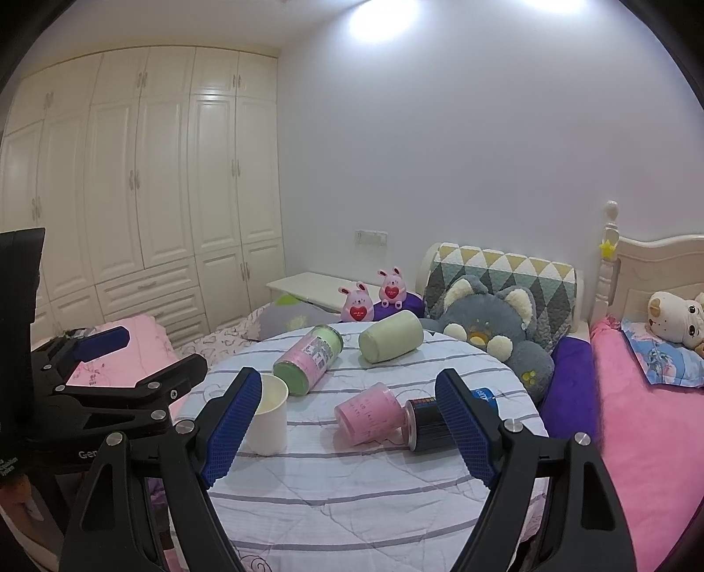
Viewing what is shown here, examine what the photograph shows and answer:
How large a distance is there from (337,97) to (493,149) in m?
1.103

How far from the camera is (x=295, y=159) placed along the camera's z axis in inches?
74.24

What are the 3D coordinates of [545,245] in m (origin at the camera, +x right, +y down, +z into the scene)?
(0.869, -0.246, 0.940)

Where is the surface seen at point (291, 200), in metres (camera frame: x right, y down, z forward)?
(-0.452, -0.809, 2.051)

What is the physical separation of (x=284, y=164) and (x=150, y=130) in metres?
1.142

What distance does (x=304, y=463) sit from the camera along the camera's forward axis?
0.278 metres

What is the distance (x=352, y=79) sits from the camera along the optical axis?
51.87 inches

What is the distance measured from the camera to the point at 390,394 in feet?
1.008

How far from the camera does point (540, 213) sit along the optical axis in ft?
2.996

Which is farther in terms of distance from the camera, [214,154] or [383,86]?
[214,154]

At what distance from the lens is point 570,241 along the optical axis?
848mm

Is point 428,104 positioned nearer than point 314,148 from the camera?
Yes

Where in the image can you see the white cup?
(269, 416)

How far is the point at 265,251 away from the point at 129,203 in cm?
120.1

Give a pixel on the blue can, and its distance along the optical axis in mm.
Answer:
(429,425), 267 mm

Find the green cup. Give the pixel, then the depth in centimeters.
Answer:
[392,337], 47.0 centimeters

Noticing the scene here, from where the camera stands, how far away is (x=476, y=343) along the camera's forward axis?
0.872m

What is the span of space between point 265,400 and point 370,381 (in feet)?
0.626

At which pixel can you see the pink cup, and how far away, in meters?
[370,416], 0.293 meters

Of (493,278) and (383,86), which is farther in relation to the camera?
(383,86)

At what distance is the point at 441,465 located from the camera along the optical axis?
0.258 meters
